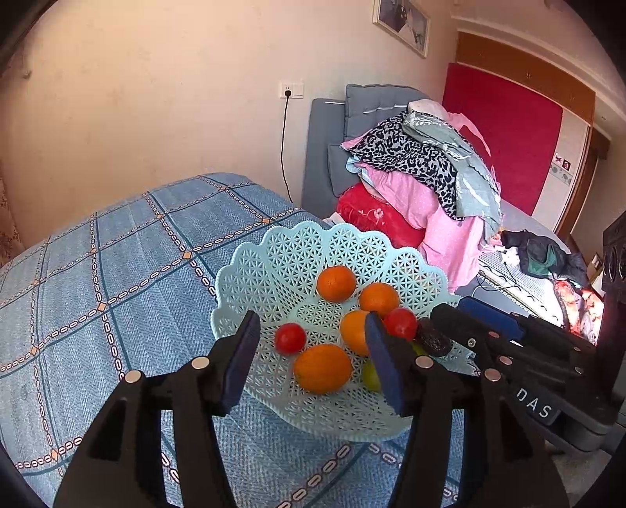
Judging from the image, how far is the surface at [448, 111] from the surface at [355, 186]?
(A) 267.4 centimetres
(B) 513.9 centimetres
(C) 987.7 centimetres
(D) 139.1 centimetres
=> (A) 267.4 centimetres
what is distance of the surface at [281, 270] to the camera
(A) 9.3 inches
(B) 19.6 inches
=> (A) 9.3 inches
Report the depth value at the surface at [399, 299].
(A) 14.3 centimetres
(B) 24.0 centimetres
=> (B) 24.0 centimetres
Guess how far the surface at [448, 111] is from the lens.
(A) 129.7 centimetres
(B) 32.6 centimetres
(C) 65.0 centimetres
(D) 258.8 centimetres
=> (D) 258.8 centimetres
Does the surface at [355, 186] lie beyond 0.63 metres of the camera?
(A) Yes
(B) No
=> (A) Yes
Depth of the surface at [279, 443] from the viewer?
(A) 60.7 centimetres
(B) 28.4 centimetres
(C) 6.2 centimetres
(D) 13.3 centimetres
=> (D) 13.3 centimetres
